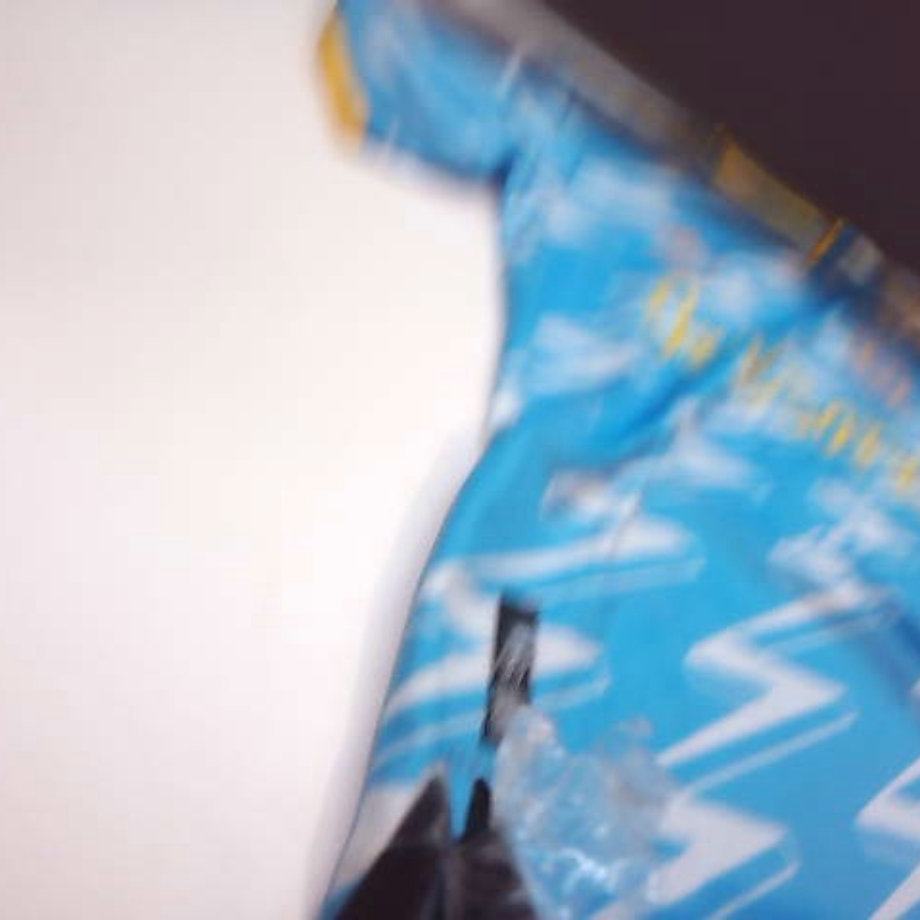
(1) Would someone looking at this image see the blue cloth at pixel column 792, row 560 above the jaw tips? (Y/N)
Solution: Y
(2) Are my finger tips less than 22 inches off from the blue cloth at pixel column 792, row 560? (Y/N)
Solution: Y
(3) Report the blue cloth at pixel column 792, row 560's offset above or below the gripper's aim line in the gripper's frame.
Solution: down: 6.4 inches
